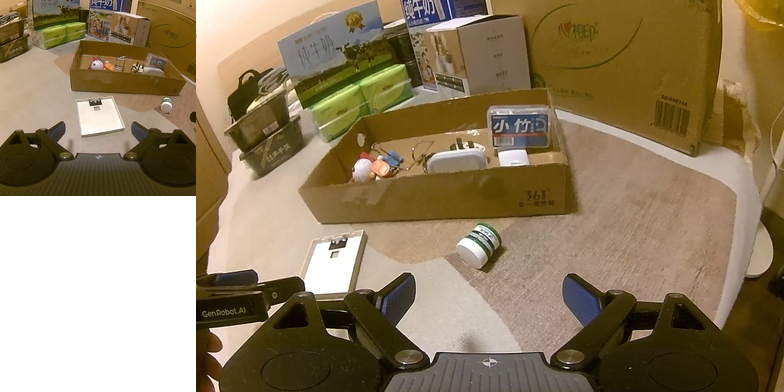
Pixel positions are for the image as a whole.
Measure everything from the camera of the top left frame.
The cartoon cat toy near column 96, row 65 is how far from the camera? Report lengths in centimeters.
That's 29.3 centimeters.
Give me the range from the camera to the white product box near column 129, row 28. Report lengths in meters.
0.363 meters, roughly.
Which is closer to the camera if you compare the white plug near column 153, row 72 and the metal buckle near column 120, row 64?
That would be the white plug.
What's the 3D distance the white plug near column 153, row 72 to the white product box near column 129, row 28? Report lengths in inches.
Estimated: 8.8 inches.
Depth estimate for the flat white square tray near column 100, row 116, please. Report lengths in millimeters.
Its depth is about 230 millimeters.
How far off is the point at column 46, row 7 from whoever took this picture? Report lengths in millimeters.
346 millimeters.
